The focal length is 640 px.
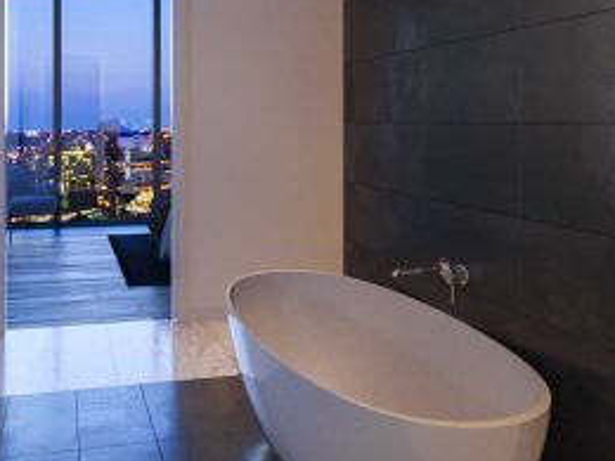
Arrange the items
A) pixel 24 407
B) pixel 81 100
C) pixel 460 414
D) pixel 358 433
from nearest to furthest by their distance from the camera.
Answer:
pixel 358 433, pixel 460 414, pixel 24 407, pixel 81 100

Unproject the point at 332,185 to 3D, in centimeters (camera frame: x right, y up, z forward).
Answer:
(13, 32, 435)

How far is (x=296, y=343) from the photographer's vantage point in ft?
9.83

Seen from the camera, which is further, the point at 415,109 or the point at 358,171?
the point at 358,171

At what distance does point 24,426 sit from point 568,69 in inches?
96.5

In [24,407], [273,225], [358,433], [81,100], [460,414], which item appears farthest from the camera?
[81,100]

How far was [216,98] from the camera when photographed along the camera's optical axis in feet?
13.0

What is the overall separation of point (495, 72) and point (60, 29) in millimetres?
5391

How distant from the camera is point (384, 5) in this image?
2.96m

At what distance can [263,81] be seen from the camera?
13.3ft

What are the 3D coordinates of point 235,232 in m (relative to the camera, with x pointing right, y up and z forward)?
(-0.49, 0.00, 4.12)

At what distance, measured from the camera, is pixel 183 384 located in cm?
321

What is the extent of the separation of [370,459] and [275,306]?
1.25 meters

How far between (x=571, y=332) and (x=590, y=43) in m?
0.83

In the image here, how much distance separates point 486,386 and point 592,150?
0.84 m

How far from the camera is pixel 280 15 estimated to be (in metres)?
4.04

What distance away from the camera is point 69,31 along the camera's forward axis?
6295 millimetres

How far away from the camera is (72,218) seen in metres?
6.97

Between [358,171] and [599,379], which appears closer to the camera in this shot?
[599,379]

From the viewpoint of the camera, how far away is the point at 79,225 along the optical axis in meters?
7.04

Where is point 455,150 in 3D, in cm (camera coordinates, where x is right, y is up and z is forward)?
(54, 32, 251)

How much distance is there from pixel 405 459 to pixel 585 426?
0.60 meters
